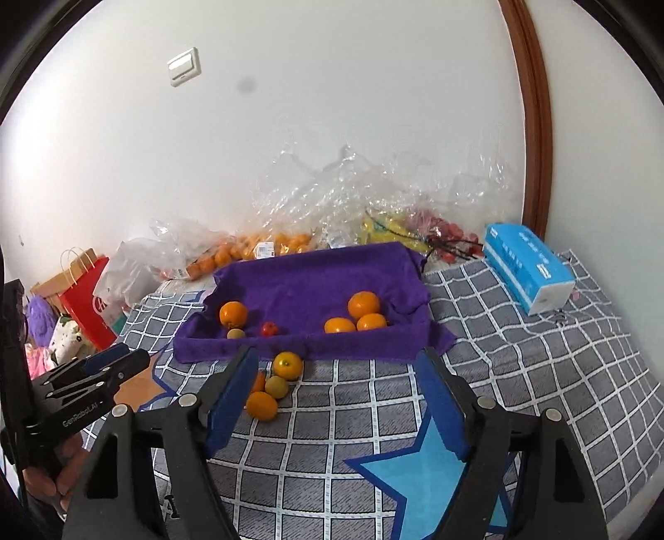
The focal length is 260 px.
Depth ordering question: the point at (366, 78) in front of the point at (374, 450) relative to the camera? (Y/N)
N.
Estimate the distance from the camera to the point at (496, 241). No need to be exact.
Approx. 0.34 metres.
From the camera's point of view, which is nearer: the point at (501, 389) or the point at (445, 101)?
The point at (501, 389).
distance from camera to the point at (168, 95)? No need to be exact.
Approx. 0.39 metres.
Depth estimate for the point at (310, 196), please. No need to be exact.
Approx. 0.50 metres.
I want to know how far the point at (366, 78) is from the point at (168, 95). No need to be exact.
Approx. 0.47 metres.
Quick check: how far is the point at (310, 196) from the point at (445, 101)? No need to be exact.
Approx. 0.36 metres.
